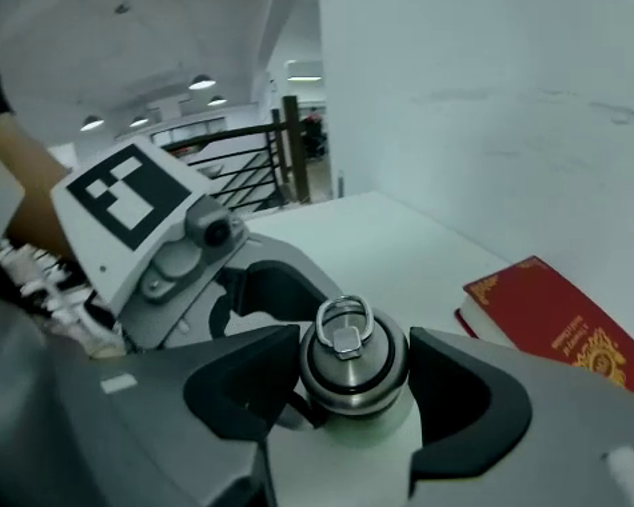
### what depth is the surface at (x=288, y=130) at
209.0cm

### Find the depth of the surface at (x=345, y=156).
77.3cm

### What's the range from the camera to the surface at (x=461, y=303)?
23.3cm

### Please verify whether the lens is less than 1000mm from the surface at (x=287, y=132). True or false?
false

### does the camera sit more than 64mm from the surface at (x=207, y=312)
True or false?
true

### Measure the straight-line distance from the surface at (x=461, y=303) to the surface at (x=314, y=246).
27.7cm

